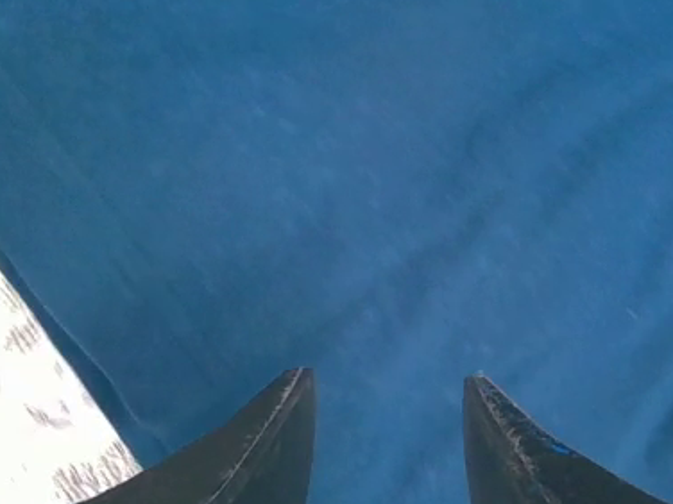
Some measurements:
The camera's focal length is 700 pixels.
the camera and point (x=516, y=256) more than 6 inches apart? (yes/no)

yes

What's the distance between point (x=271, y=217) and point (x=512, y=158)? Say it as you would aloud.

three inches

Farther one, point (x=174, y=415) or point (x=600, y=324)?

point (x=600, y=324)

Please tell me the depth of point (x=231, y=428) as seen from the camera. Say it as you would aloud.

four inches

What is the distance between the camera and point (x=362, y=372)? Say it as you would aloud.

eight inches

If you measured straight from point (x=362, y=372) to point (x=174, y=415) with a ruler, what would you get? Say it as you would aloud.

two inches

